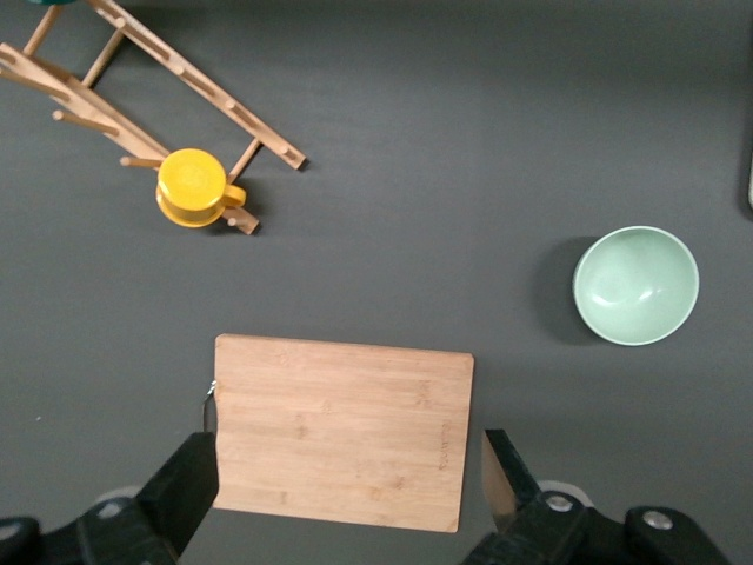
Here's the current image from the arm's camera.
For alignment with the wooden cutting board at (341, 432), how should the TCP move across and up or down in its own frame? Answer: 4.0 cm to the left and 16.4 cm down
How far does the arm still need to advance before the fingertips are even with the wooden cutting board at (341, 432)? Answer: 41.6 cm
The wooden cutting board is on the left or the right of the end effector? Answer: Left
